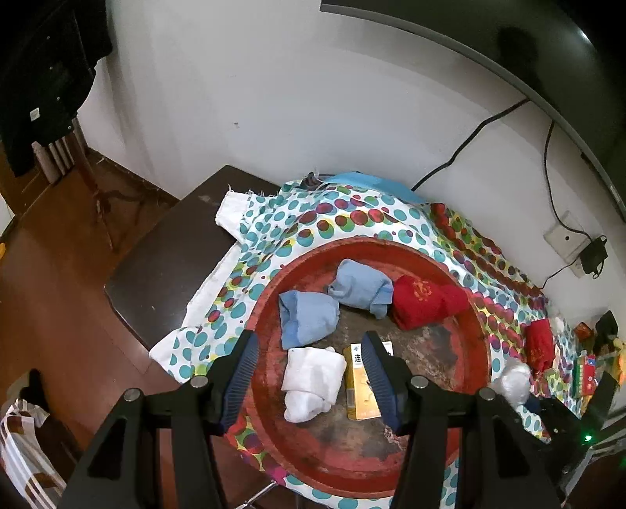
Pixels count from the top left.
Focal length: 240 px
camera to the surface at (252, 468) distance pls
Measure in centimetres. Tell me briefly.
Around 63.6 centimetres.
Seen from the camera, which is farther off, the red rolled cloth at pixel (424, 299) or the dotted cloth at pixel (313, 219)? Tell me briefly.
The dotted cloth.
How far is the white rolled sock at pixel (310, 382) from the yellow box at pixel (360, 387), in centimetres? Tell me briefly.
Somewhere around 5.9 centimetres.
Please verify whether the lens is less than 9 centimetres from the white rolled sock at pixel (310, 382).
no
what is distance of the dark table at pixel (164, 255) to the camera
Measure in centimetres. Tell me briefly.
It's about 46.8 centimetres away.
Compute the depth of the round red tray at pixel (270, 422) in camera coordinates. Measure in centimetres. Tell me briefly.
21.8 centimetres or so.
